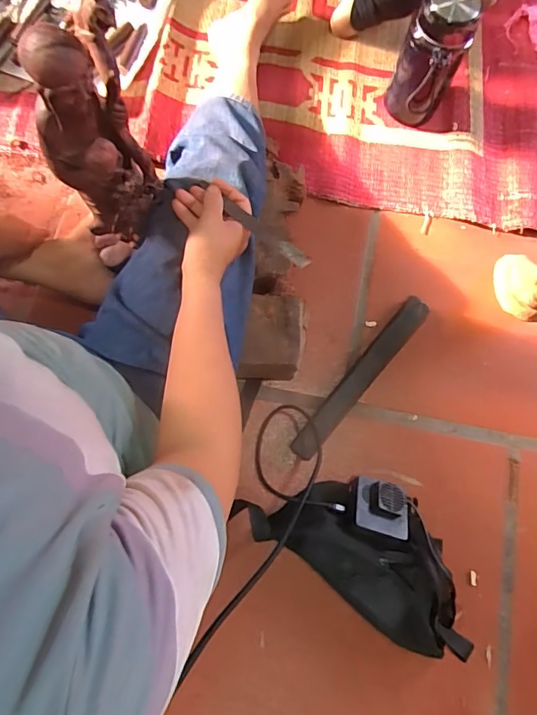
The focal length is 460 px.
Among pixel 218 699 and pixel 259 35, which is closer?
pixel 218 699

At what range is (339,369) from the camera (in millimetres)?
715

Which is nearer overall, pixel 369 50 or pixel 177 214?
pixel 177 214

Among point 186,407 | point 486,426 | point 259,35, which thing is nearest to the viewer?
point 186,407

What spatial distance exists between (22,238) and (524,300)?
724 millimetres

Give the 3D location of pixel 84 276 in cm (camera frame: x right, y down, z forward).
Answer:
(-25.5, -11.5, 65.2)

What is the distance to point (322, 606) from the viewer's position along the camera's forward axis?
2.146 ft

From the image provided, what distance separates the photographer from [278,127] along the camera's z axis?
786mm

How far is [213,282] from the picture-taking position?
0.49 m

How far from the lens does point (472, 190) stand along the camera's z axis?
0.77 metres

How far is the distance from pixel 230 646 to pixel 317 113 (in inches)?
33.64

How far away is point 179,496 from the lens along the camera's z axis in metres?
0.31

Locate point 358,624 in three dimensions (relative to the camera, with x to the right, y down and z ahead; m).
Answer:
(0.123, 0.358, 0.647)

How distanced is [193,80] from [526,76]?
62.8 cm

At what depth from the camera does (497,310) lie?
0.73 metres

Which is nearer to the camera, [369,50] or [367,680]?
[367,680]

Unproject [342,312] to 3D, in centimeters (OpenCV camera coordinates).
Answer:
(11.9, -7.5, 73.1)

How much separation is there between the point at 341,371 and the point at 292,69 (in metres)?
0.57

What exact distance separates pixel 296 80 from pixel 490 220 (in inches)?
17.11

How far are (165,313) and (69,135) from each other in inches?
7.81

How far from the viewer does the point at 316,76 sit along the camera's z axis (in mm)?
824

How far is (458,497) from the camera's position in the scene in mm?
678

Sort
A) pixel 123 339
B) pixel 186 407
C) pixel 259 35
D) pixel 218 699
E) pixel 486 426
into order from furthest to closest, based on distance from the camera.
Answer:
1. pixel 259 35
2. pixel 486 426
3. pixel 218 699
4. pixel 123 339
5. pixel 186 407
